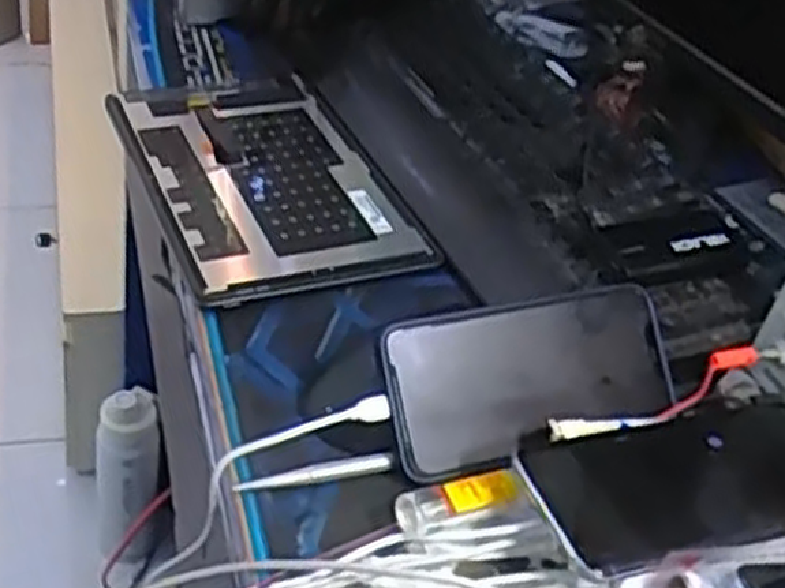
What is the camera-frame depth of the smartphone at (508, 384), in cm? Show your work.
Opposite edges: (390, 408), (666, 353)
Actual size across the view ≈ 14.7 cm
Size in pixels = sqrt((666 - 390)^2 + (408 - 353)^2) = 281 px
Focal length ≈ 1030 px
Distance = focal length * actual size / size in pixels = 1030 * 14.7 / 281 = 53.9 cm
